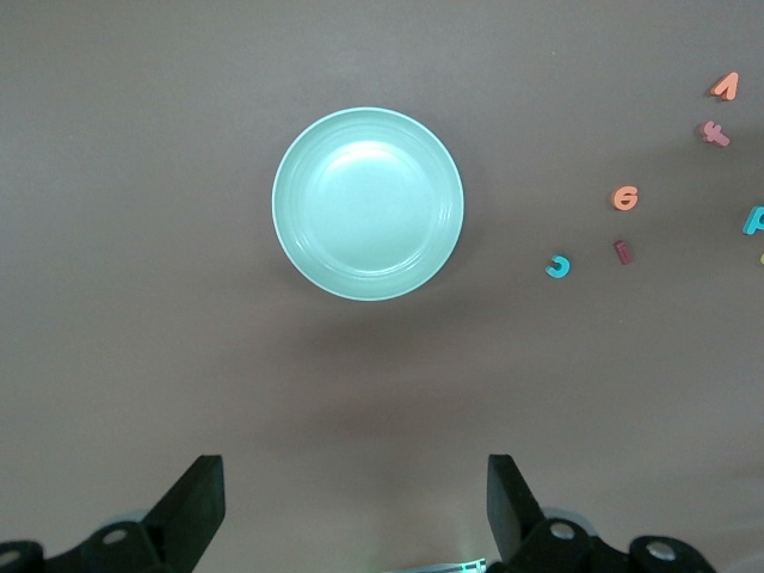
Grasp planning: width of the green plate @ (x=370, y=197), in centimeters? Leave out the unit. 19.6
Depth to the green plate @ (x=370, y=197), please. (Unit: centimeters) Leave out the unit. 49.3
